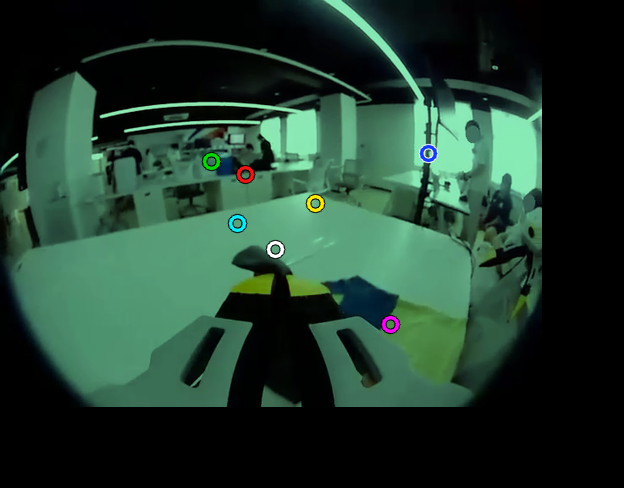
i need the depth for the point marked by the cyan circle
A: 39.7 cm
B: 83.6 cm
B

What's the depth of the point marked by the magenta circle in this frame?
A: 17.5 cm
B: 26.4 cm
B

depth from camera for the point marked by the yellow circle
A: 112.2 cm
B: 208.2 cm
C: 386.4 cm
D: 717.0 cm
A

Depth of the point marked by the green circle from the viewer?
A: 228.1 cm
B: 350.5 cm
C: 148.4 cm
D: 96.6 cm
A

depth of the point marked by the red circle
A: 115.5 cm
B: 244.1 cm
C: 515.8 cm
B

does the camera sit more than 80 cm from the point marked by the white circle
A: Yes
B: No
B

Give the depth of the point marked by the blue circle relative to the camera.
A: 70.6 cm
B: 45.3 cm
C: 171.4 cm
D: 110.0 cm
A

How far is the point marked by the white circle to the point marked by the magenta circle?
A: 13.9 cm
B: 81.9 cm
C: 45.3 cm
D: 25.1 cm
C

